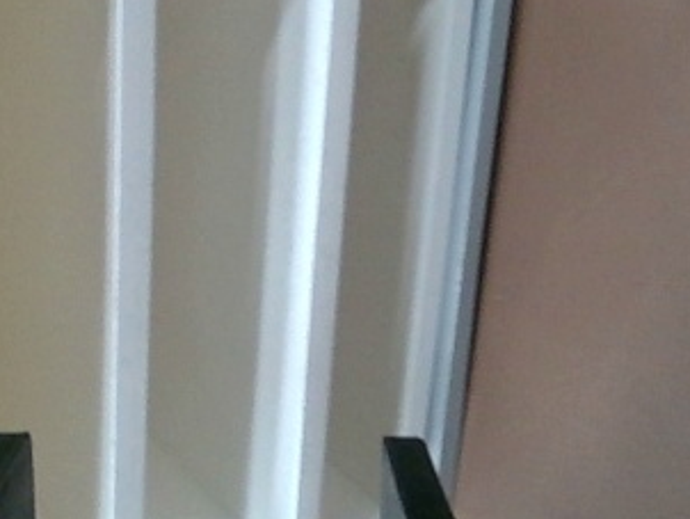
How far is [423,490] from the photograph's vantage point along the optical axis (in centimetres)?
14.1

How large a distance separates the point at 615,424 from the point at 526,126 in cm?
11.2

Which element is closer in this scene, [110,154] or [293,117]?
[110,154]

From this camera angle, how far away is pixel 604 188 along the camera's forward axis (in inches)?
12.58

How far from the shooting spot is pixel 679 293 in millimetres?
303

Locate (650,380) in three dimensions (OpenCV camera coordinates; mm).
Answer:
(103, 40, 317)

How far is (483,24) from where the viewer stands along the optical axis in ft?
1.09

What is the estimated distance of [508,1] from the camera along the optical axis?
33.3 cm

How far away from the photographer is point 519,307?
1.170ft

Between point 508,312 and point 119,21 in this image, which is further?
point 508,312

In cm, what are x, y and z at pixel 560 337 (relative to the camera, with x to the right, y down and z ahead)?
(7.9, 2.8, 34.3)

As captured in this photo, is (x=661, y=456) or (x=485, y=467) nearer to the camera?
(x=661, y=456)

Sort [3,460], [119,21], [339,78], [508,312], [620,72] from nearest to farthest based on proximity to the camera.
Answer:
1. [3,460]
2. [119,21]
3. [339,78]
4. [620,72]
5. [508,312]

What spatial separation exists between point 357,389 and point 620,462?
103 mm

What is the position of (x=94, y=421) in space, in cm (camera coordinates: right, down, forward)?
(-8.1, 5.2, 28.5)

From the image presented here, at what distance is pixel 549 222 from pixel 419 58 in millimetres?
79

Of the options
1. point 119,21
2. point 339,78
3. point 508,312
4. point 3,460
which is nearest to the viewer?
point 3,460

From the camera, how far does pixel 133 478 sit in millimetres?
291

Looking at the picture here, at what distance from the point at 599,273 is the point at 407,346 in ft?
0.28

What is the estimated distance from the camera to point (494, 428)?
375 millimetres

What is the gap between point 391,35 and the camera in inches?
12.91

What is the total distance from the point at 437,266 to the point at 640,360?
8.4 centimetres

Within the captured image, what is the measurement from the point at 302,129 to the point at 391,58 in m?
0.06
